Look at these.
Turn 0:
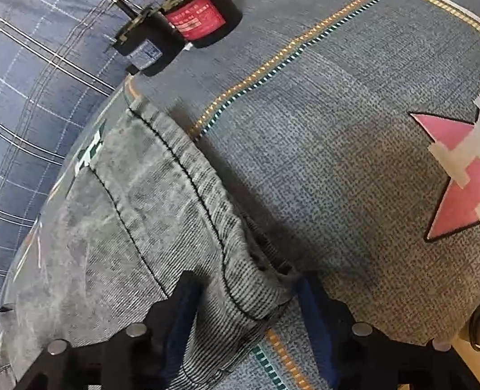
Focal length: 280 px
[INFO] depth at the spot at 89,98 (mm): 408
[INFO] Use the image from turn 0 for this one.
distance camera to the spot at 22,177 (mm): 405
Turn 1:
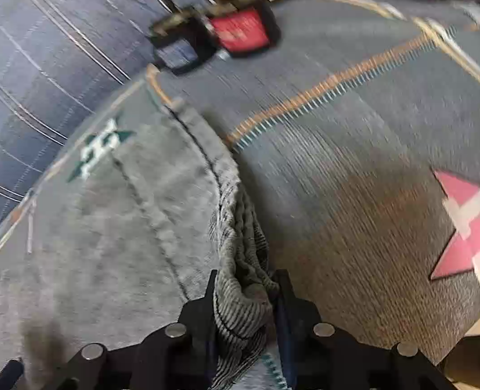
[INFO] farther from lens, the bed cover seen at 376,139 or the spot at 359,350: bed cover seen at 376,139
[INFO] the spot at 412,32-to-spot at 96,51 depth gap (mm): 192
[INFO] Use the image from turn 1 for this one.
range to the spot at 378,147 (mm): 143
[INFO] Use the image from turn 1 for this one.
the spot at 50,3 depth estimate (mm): 285
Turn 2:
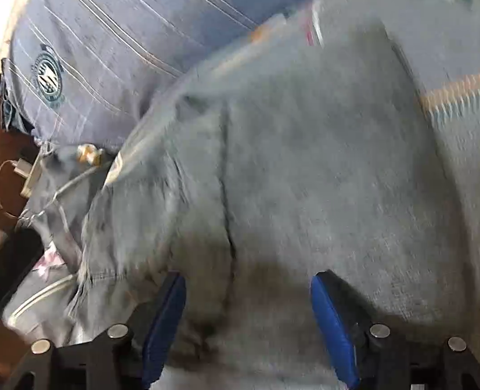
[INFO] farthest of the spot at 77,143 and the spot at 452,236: spot at 77,143
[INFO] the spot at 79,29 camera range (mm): 415
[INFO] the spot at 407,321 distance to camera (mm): 87
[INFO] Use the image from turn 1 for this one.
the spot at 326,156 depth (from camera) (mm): 155
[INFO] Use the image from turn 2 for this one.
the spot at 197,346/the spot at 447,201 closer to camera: spot at 447,201
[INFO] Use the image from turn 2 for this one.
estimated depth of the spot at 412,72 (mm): 129
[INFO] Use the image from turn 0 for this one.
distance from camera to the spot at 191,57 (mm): 248
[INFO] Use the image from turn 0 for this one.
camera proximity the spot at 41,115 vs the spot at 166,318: spot at 166,318
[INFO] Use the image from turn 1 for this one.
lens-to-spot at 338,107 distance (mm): 166
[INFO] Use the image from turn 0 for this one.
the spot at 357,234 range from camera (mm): 105
